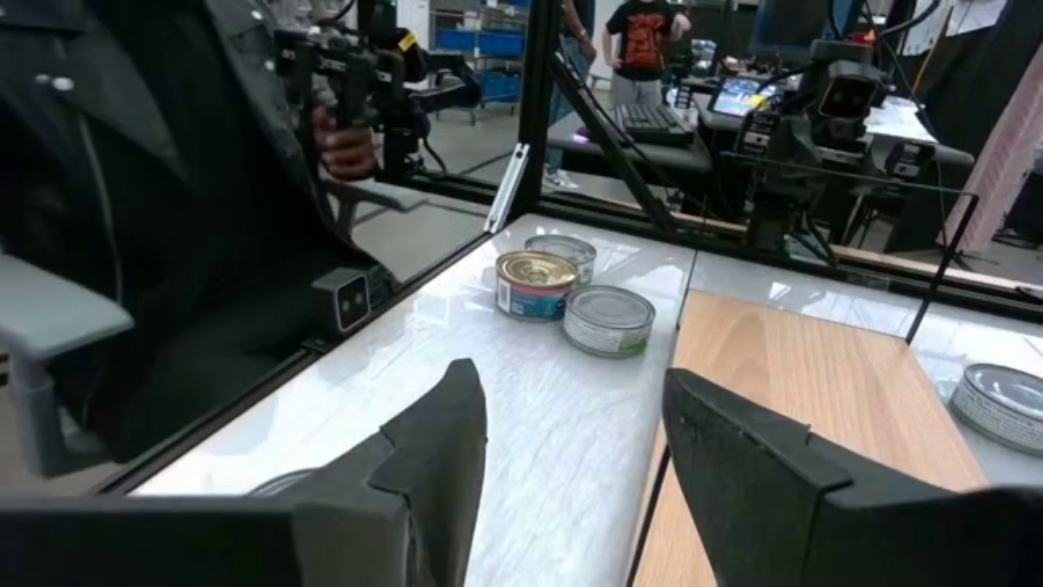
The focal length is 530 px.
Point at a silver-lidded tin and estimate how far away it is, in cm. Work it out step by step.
Pixel: (610, 317)
Opposite edges: (566, 313), (651, 330)
Size in the image = sqrt((651 - 566)^2 + (330 - 313)^2) = 87 px
Actual size: about 7.9 cm
Depth = focal length * actual size / size in the image = 530 * 7.9 / 87 = 48.1 cm
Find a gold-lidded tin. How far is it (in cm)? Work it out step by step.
Pixel: (538, 276)
Opposite edges: (497, 286), (574, 286)
Size in the image = 574 - 497 = 77 px
Actual size: about 7.6 cm
Depth = focal length * actual size / size in the image = 530 * 7.6 / 77 = 52.3 cm
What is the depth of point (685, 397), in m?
0.091
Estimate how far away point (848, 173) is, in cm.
54.7
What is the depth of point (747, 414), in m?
0.080
